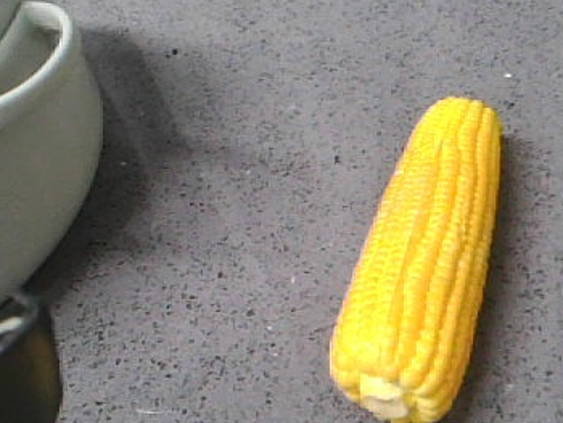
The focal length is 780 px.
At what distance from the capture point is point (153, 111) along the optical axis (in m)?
0.46

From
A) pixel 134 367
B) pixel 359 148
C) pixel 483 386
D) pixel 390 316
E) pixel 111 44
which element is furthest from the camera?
pixel 111 44

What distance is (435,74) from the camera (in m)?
0.44

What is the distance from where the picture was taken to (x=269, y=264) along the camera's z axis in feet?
1.24

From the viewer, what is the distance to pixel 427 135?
35.3 centimetres

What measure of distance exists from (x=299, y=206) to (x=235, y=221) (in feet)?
0.11

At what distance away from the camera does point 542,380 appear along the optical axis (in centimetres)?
31.7

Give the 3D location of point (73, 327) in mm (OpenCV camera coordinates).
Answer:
(-96, 53, 377)

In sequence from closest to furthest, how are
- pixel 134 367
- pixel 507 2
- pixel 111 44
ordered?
pixel 134 367 < pixel 507 2 < pixel 111 44

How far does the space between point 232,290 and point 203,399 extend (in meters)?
0.05

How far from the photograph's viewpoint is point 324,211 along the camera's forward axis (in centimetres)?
39.2

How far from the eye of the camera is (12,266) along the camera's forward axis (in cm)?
35.9

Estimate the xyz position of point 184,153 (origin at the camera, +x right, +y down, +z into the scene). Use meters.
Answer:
(-0.054, -0.032, 0.436)

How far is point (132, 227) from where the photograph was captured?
409 mm

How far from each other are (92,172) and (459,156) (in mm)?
183

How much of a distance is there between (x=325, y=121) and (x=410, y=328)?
17.2cm

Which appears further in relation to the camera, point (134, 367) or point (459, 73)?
point (459, 73)

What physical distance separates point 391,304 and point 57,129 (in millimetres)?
173

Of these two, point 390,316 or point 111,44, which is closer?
point 390,316

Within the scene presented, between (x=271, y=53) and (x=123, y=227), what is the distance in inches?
5.69

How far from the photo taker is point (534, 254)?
35.2 centimetres

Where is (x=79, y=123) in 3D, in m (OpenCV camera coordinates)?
(-0.097, -0.043, 0.382)

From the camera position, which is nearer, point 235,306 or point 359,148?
point 235,306
